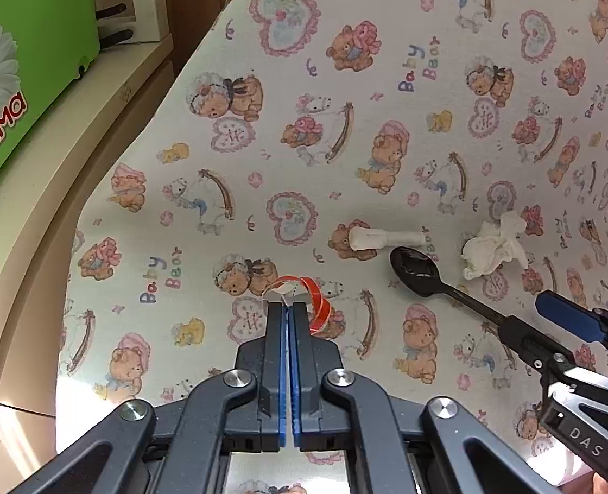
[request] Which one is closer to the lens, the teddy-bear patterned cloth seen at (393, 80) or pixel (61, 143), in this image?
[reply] The teddy-bear patterned cloth seen at (393, 80)
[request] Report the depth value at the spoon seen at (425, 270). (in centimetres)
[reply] 20 centimetres
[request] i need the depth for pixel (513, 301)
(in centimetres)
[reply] 21 centimetres
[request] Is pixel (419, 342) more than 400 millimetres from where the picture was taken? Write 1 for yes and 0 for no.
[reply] 0
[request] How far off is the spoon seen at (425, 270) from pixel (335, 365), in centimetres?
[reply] 13 centimetres
